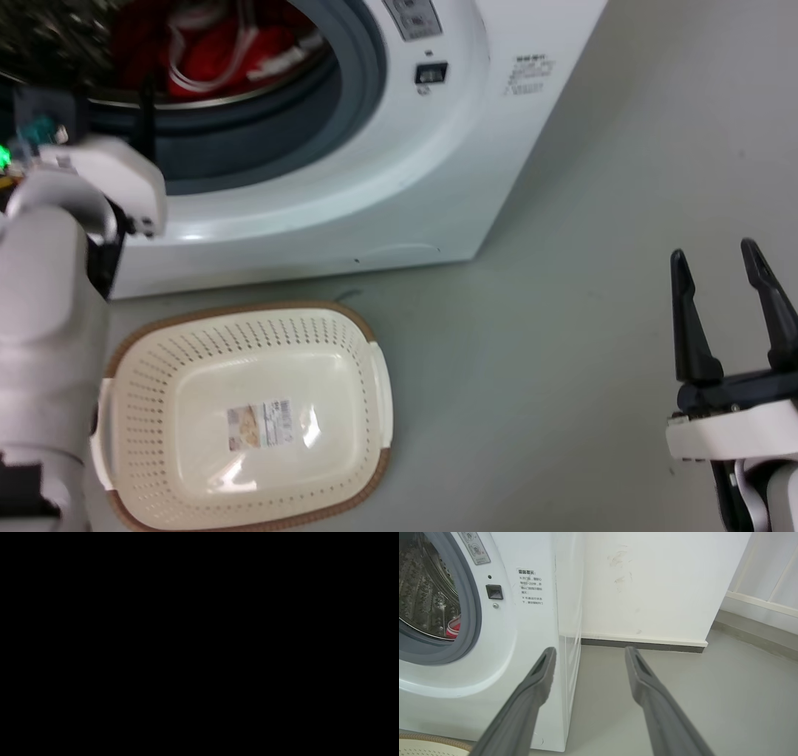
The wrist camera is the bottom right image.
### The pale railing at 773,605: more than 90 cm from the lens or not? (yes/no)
yes

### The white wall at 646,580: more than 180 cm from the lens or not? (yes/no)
no

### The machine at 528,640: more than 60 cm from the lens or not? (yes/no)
no

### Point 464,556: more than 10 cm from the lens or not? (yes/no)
yes

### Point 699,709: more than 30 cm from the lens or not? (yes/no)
yes

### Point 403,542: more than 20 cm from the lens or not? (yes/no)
yes

